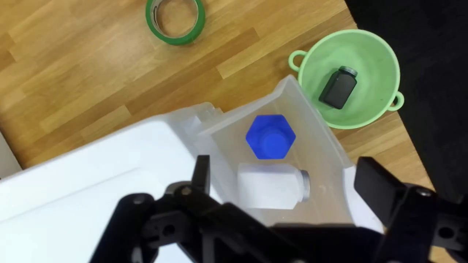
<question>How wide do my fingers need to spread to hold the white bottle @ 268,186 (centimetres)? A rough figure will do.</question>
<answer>Probably around 4 centimetres.</answer>
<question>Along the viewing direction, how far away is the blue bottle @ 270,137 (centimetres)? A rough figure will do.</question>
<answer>It's 22 centimetres away.</answer>
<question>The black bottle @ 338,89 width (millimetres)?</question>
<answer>Around 43 millimetres, I'd say.</answer>
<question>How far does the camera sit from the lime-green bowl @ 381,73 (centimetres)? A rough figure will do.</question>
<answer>The depth is 45 centimetres.</answer>
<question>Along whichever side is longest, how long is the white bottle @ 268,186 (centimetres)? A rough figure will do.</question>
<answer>That's around 7 centimetres.</answer>
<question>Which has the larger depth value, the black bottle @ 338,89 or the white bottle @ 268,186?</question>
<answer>The black bottle.</answer>
